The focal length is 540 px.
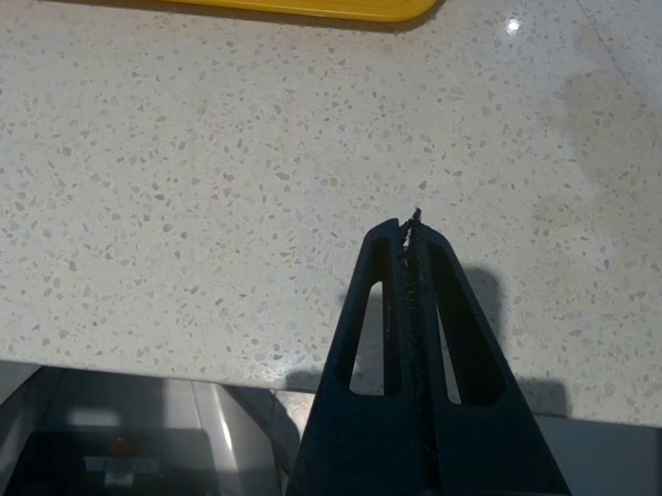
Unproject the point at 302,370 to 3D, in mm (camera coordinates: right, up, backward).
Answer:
(-12, -52, -226)

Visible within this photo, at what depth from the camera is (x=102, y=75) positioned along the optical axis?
0.257 metres

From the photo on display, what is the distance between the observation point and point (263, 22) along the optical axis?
26.3 centimetres

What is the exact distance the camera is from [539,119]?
0.250 metres

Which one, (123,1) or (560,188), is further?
(123,1)

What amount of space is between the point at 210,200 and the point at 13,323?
0.099 meters

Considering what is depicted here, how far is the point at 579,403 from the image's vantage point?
220mm

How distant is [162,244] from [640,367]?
21.7 centimetres

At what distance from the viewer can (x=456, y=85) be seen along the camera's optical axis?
25.4 cm

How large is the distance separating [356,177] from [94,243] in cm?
12.1

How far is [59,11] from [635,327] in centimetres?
30.8

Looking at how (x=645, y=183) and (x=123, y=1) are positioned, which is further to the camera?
(x=123, y=1)

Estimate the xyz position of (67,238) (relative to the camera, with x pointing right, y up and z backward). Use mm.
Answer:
(-117, 4, -239)

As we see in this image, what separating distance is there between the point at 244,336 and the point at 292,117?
0.104 m

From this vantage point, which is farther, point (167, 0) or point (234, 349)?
point (167, 0)

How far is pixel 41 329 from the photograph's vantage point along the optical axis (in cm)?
23.1

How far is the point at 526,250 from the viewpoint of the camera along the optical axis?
235 mm

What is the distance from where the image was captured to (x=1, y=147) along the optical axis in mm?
250

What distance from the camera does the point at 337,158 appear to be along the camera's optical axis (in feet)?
0.808

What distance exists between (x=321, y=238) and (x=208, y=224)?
5.1 cm

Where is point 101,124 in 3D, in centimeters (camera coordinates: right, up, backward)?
(-10.6, 5.7, -25.1)
